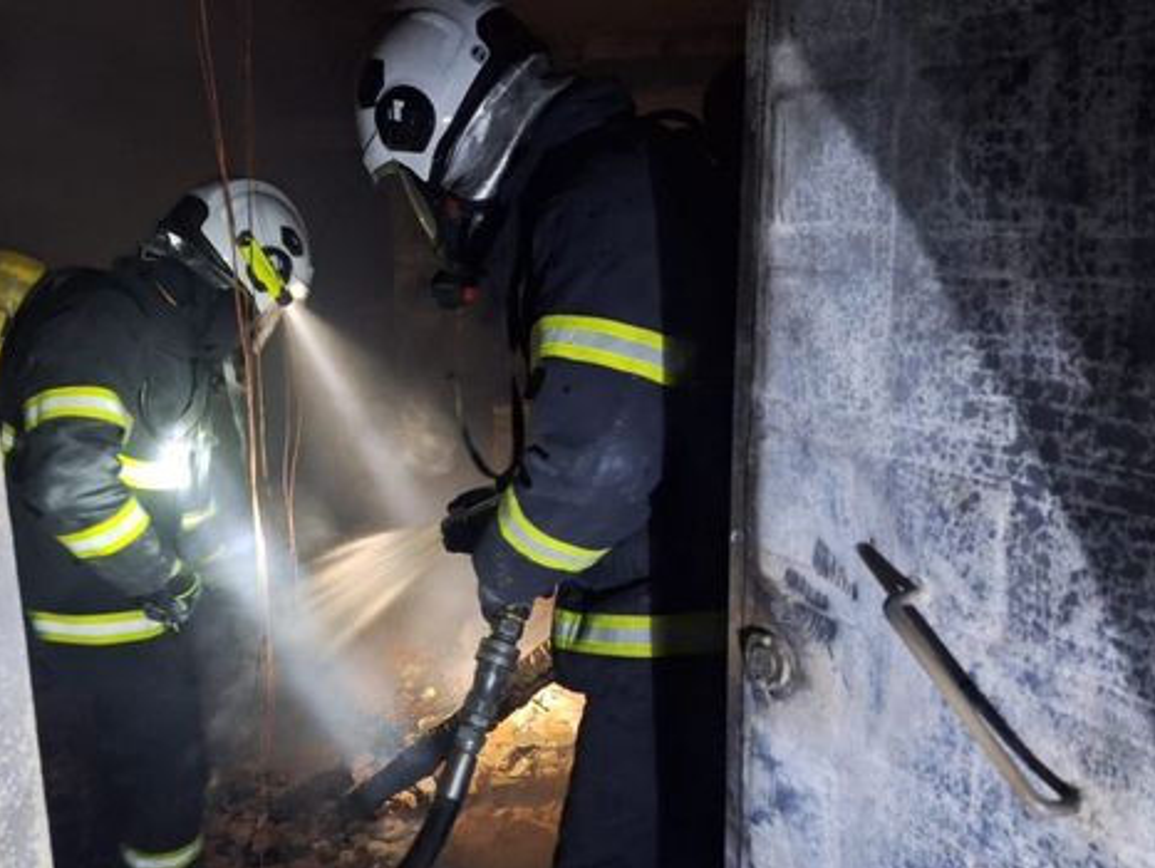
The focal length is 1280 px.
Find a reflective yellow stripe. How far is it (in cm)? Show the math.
Position in the image: (640, 633)
Opposite edges: (553, 633), (724, 633)
Span in pixels = 724 - 553 = 171 px
Real span ≈ 23.0 cm
Depth = focal length × real span / span in pixels = 1280 × 23.0 / 171 = 172.2 cm
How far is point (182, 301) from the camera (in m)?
2.318
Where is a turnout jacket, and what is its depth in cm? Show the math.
Position in the image: (618, 380)
Opposite edges: (603, 83), (623, 658)
Span in pixels = √((623 - 603)² + (658 - 83)²) = 575 px
Real span ≈ 71.8 cm
Depth = focal length × real span / span in pixels = 1280 × 71.8 / 575 = 159.8 cm
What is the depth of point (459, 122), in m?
1.730
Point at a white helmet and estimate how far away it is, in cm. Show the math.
Position in the image: (241, 244)
Opposite edges: (177, 204), (311, 286)
Span in pixels = √((311 - 177)² + (286 - 204)²) = 157 px
Real span ≈ 30.0 cm
Depth = focal length × real span / span in pixels = 1280 × 30.0 / 157 = 244.6 cm
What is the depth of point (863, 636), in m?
1.145
